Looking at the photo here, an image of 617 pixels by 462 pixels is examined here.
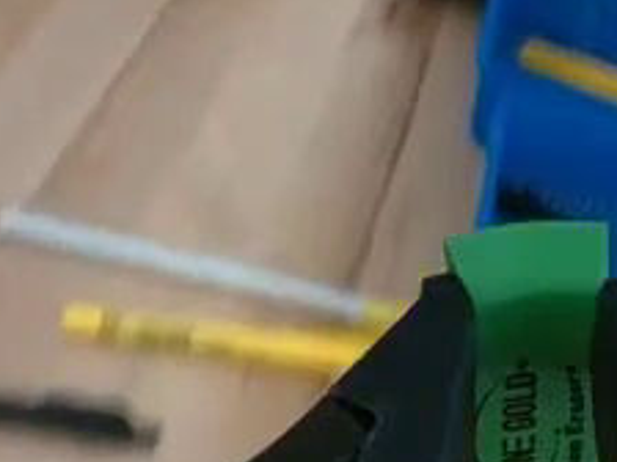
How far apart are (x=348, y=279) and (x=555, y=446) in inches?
10.80

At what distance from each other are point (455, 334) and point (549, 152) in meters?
0.326

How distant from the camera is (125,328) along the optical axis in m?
0.350

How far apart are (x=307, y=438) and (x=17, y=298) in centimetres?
30.6

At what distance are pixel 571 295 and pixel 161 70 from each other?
0.359m

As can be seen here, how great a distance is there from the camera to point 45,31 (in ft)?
1.438

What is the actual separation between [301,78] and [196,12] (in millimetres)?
65

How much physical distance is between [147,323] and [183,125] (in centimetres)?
10.8

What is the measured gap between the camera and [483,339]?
0.106 meters

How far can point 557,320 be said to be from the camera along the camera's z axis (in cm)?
10.4

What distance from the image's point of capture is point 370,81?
0.460 m

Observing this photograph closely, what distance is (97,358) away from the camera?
0.346 meters

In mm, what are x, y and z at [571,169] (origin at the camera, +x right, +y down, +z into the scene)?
(122, -28, 402)

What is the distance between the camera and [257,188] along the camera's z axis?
0.406 m

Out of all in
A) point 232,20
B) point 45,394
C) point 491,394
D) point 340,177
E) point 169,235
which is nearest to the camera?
point 491,394

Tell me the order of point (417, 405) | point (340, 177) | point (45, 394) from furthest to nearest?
point (340, 177) → point (45, 394) → point (417, 405)

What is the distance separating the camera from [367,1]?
498mm

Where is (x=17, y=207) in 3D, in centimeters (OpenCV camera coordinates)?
(-11.3, -1.0, 37.9)

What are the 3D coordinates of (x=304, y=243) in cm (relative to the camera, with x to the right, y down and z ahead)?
(0.0, 0.5, 39.2)

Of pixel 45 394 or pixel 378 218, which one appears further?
pixel 378 218

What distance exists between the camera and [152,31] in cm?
45.1

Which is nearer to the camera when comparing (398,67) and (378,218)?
(378,218)
